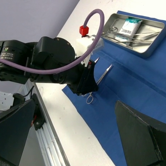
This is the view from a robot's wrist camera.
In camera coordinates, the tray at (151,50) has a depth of 353mm.
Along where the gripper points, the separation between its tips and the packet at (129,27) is 312mm.
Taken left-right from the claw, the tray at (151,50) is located 187mm right.
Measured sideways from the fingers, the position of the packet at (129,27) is 152mm right.
